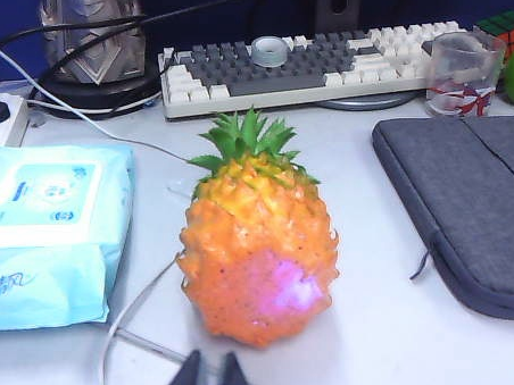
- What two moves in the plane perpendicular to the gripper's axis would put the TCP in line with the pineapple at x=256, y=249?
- The sideways and vertical offset from the gripper's axis to the pineapple at x=256, y=249 is 0.4 cm to the right and 10.7 cm down.
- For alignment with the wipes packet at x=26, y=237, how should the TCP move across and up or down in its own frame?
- It's 15.0 cm to the left and 13.7 cm down in the gripper's frame.
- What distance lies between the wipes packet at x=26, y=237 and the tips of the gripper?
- Estimated at 29.1 cm.
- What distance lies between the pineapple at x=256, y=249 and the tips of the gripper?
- Estimated at 19.2 cm.
